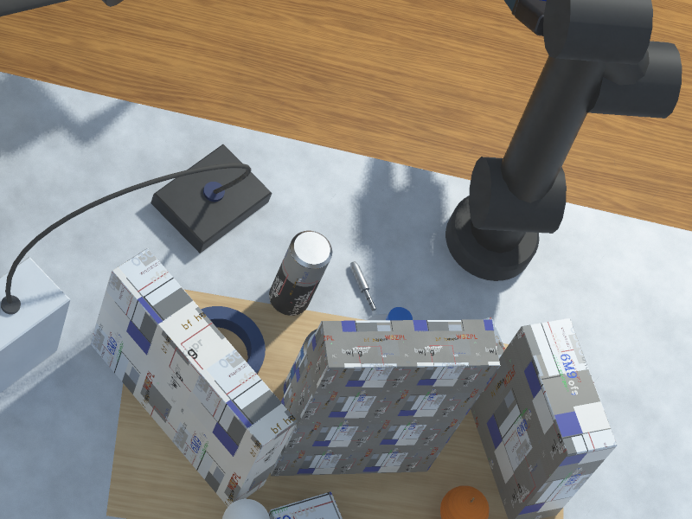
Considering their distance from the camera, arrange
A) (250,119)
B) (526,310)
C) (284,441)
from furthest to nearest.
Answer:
(250,119), (526,310), (284,441)

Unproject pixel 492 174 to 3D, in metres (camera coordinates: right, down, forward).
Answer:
(0.184, -0.107, 2.562)

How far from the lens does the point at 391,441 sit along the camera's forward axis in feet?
7.964

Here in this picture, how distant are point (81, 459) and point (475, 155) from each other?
1.491 metres

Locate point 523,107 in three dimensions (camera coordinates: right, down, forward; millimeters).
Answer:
(333, -284, 3825)

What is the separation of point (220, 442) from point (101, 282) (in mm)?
306

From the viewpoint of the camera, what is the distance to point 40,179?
8.527 ft

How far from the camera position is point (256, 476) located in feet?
7.847

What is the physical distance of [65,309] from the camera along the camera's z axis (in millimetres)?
2387

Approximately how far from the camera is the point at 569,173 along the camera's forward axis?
12.391ft

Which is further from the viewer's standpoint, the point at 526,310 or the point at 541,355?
the point at 526,310

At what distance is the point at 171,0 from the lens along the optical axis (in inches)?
147.66

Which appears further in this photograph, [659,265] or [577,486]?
[659,265]

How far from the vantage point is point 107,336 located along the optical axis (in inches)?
96.48

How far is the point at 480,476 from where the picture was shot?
2.544m

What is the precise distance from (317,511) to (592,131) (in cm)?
158.0

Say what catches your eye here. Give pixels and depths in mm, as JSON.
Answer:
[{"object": "box", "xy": [190, 378], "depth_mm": 2332}]

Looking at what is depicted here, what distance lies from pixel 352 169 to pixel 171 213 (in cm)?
26.9
